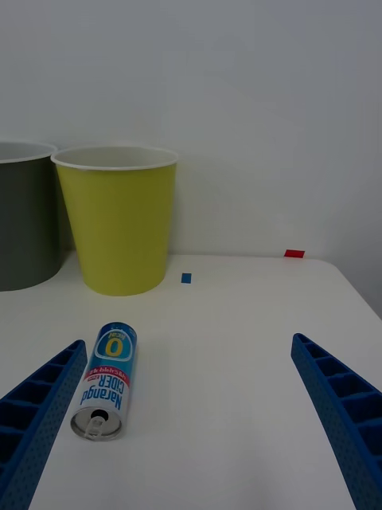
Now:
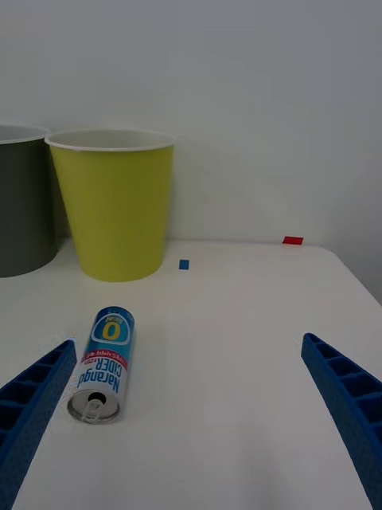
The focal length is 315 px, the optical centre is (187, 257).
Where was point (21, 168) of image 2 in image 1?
[28, 186]
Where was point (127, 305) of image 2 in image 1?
[130, 321]
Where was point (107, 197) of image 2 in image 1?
[111, 214]
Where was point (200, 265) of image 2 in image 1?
[202, 279]
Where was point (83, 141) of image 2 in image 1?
[87, 158]
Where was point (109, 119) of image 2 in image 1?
[113, 137]
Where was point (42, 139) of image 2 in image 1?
[48, 157]
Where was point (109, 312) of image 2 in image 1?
[112, 328]
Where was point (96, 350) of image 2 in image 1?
[99, 366]
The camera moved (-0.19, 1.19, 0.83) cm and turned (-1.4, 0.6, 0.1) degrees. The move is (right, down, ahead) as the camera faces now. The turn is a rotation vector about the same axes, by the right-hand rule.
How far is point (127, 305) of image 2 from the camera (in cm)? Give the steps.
In image 1: (130, 321)
Lens distortion: small
Corrected for the turn = (130, 321) rotated by (1.4, -0.6, -0.1) degrees = (127, 313)
Parallax in y = 313 - 305 = 8 px, too small to triangulate
Estimated depth ≈ 49.4 cm
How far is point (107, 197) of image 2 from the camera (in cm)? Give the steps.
In image 1: (111, 214)
Lens distortion: small
Corrected for the turn = (111, 214) rotated by (1.4, -0.6, -0.1) degrees = (107, 206)
Parallax in y = 206 - 197 = 9 px, too small to triangulate
Estimated depth ≈ 45.7 cm
